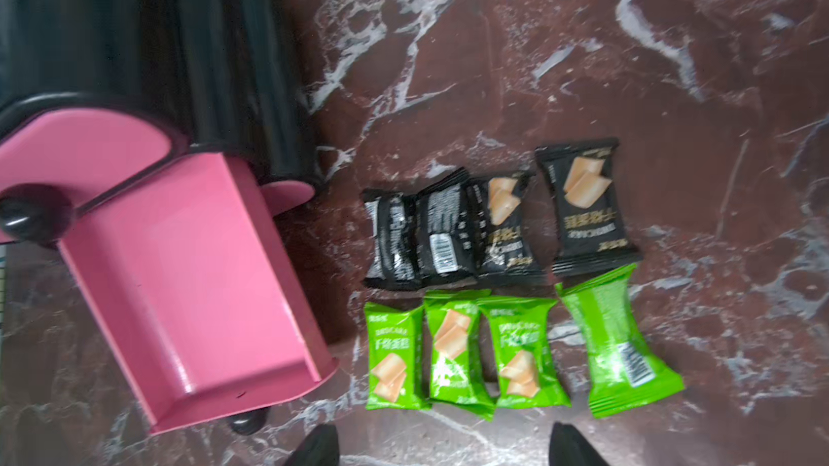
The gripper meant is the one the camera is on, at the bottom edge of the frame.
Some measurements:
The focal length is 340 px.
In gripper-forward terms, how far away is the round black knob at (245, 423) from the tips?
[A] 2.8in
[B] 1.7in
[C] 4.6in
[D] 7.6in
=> [C]
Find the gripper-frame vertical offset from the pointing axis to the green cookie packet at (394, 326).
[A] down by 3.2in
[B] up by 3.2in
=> [A]
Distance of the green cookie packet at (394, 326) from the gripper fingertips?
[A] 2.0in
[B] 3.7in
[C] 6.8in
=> [C]
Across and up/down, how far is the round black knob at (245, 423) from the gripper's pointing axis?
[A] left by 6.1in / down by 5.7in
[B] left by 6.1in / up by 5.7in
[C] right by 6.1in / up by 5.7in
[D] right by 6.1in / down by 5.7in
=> [A]
